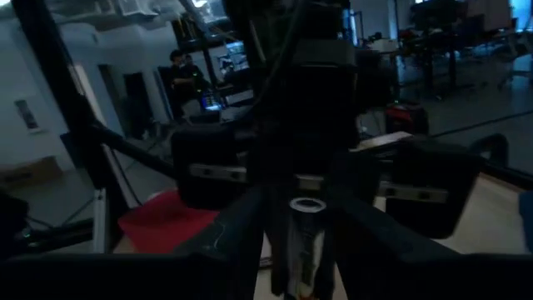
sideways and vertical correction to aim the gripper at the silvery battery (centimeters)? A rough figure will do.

0 right; 1 down

